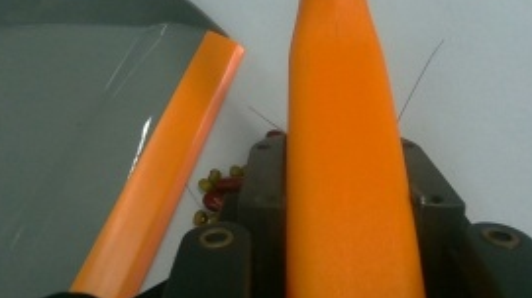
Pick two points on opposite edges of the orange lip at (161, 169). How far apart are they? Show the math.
True size ≈ 1.8 cm
Opposite edges: (140, 158), (185, 182)
Size in pixels = √((185 - 140)² + (182 - 158)²) = 51 px
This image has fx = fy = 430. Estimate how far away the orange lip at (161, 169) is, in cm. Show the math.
Distance from the camera = focal length · true size / size in pixels = 430 · 1.8 / 51 = 15.2 cm
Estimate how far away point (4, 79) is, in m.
0.162
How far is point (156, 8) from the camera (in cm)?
18.6
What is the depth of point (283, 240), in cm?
7.9
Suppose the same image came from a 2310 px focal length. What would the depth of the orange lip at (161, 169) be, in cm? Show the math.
Distance from the camera = focal length · true size / size in pixels = 2310 · 1.8 / 51 = 81.5 cm
